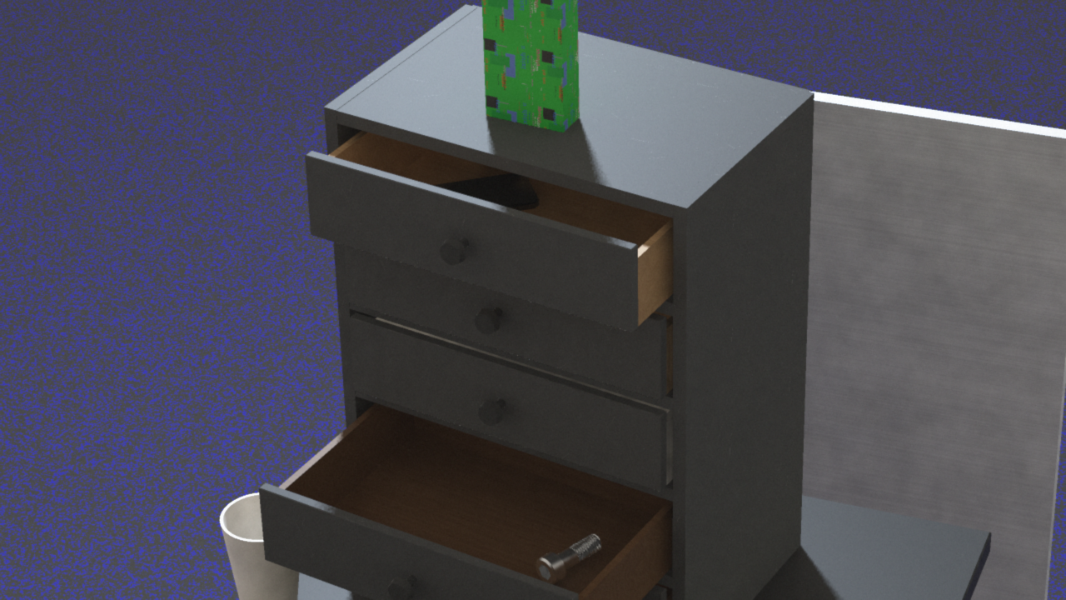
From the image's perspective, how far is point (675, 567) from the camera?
3.074 metres

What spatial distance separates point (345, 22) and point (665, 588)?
363.4cm

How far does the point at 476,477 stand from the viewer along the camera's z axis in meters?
3.240

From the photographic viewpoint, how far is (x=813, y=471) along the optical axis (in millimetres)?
3836

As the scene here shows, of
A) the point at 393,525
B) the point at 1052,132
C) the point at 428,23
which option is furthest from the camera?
the point at 428,23

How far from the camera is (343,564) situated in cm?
305.9

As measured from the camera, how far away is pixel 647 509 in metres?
3.177

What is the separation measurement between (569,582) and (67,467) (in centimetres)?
221.1

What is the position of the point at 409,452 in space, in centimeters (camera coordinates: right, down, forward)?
(-13.9, 17.0, 328.5)

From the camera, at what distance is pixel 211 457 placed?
5.130 meters

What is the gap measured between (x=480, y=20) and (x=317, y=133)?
2958 millimetres

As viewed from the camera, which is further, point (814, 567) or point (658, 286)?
point (814, 567)

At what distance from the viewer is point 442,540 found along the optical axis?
3143mm

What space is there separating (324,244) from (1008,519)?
88.88 inches

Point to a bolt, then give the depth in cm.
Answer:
(566, 558), 307.3 cm

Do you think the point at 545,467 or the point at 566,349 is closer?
the point at 566,349

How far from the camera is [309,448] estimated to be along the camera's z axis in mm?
5147

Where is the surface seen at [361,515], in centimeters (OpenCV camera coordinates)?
(-18.6, 23.4, 318.5)
